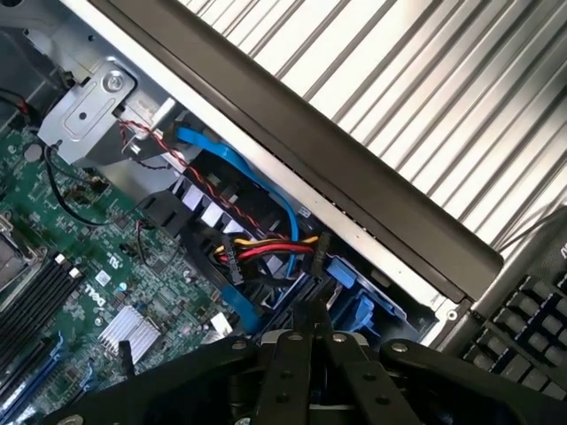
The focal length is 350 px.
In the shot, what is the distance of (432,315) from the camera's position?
0.181 metres

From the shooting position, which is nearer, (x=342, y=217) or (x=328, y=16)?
(x=342, y=217)

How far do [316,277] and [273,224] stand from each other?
6.2cm

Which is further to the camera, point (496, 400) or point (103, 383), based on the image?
point (103, 383)

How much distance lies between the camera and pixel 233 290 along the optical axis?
0.165 m

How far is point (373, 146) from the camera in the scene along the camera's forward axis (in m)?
0.370

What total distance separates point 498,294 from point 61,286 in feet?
1.409

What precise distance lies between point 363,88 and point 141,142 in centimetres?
25.7

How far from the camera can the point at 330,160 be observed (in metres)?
0.187

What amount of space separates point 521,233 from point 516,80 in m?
0.163

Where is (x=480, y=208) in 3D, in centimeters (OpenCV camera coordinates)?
(20.3, -0.8, 35.7)

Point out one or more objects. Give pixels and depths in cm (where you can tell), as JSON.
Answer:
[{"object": "blue cable", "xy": [239, 163]}, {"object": "keyboard", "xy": [532, 328], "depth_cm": 30.5}, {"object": "case wall", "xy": [371, 189], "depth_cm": 18.4}]

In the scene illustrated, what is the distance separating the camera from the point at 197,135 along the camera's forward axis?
212 mm

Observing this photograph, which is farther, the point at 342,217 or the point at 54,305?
the point at 54,305

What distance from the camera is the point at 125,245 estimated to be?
347mm

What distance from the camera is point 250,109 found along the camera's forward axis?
0.194m

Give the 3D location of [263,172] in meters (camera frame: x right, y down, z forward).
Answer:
(-0.011, -0.024, 0.192)

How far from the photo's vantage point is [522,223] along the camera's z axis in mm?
350
